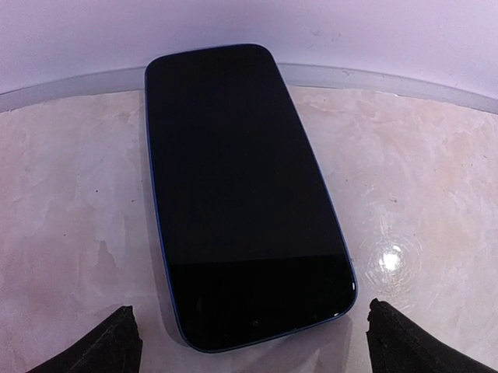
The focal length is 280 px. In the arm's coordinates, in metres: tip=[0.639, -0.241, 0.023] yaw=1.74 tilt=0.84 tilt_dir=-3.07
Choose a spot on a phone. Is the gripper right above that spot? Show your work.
Phone: pixel (258, 263)
Spot straight below the gripper: (253, 322)
Gap right in the picture ≈ 0.003 m
Gap up in the picture ≈ 0.023 m
Picture right, in the arm's axes = (cos(yaw), sin(yaw)) = (cos(1.74), sin(1.74)) = (-0.168, 0.986)
Picture up, in the arm's axes = (-sin(yaw), cos(yaw)) = (-0.986, -0.168)
Move = gap right × picture right + gap up × picture up = 0.003 × (-0.168, 0.986) + 0.023 × (-0.986, -0.168) = (-0.023, -0.001) m
Goal = tip + move = (0.639, -0.241) + (-0.023, -0.001) = (0.616, -0.242) m
Distance to move = √((-0.023)² + (-0.001)²) = 0.023 m
Lined up (within 0.02 m)? 0.023 ≥ 0.02, so no
